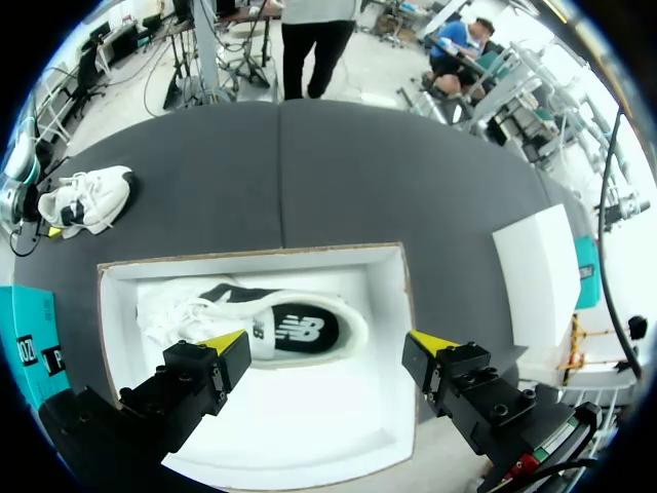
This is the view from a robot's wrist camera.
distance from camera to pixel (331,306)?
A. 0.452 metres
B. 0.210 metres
B
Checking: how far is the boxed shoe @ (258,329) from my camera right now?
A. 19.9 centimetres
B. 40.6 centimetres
A
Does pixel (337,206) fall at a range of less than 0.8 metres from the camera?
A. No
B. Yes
B
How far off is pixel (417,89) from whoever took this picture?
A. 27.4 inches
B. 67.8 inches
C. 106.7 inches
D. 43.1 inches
B
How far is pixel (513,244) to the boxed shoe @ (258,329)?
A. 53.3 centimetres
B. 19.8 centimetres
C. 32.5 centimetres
A
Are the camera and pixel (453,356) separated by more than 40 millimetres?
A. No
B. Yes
B
